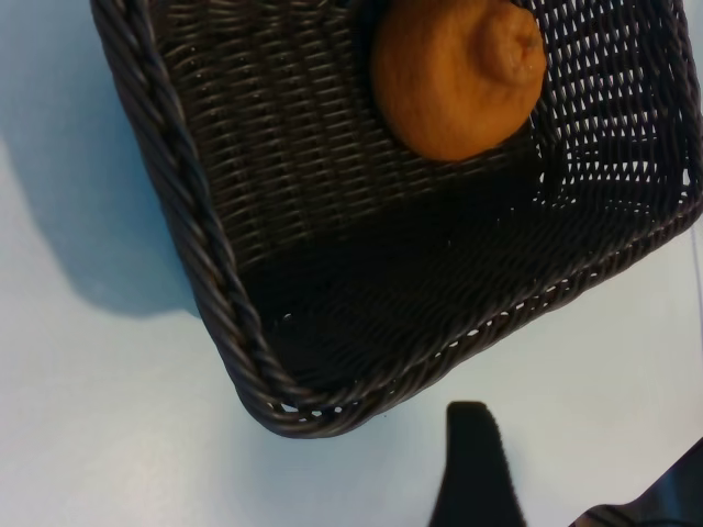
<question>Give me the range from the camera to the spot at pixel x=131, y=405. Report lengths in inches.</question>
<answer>About 10.6 in.</answer>
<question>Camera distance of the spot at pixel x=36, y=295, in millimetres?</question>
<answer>245 mm from the camera.</answer>
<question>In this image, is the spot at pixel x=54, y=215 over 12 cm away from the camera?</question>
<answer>yep</answer>
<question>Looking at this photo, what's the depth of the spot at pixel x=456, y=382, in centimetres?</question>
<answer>I'd estimate 35.0 cm.</answer>
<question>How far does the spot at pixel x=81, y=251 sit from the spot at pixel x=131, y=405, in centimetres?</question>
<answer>I get 7.6 cm.</answer>
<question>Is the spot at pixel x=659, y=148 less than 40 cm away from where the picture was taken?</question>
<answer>yep</answer>
